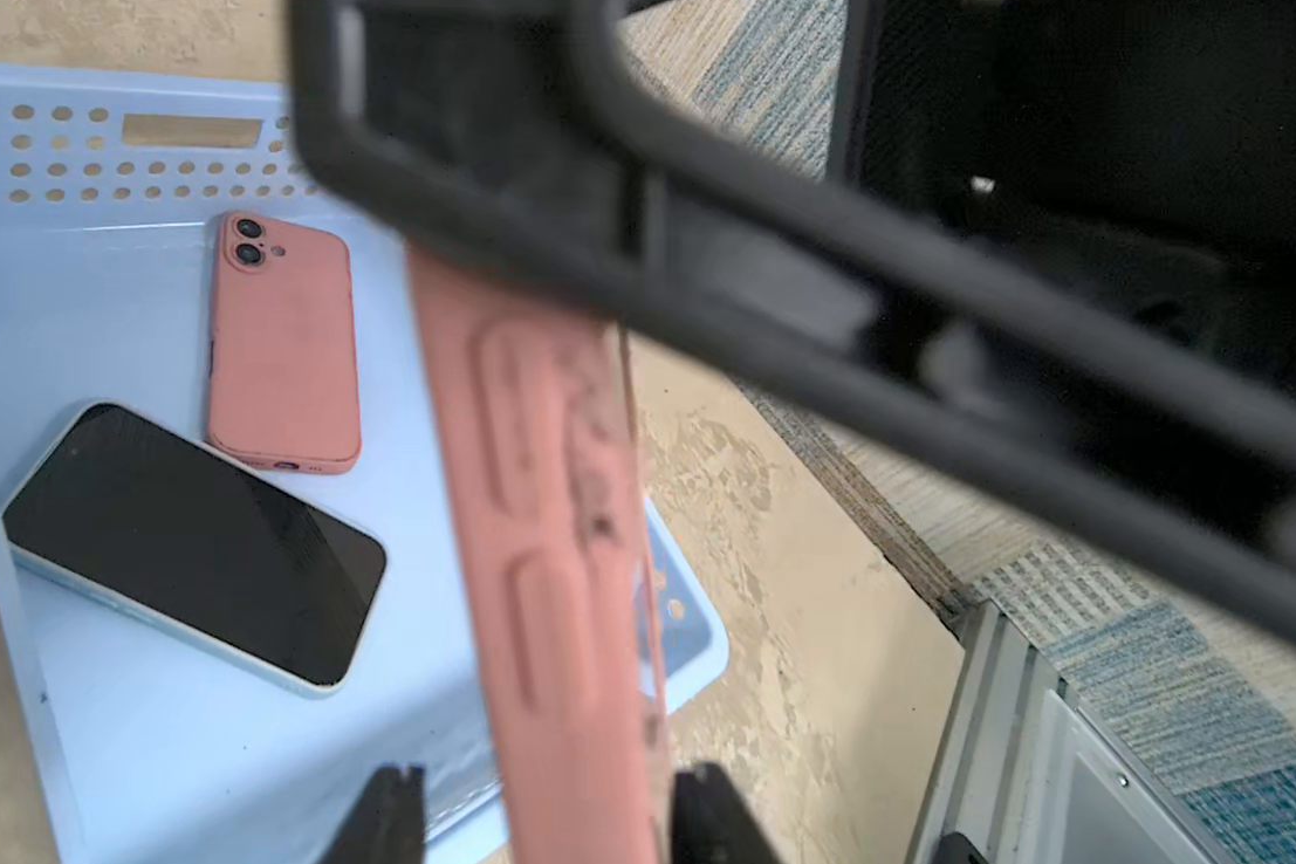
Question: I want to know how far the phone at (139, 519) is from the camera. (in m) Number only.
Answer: 0.318

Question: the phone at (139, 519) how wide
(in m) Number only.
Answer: 0.068

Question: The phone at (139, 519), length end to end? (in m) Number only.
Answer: 0.142

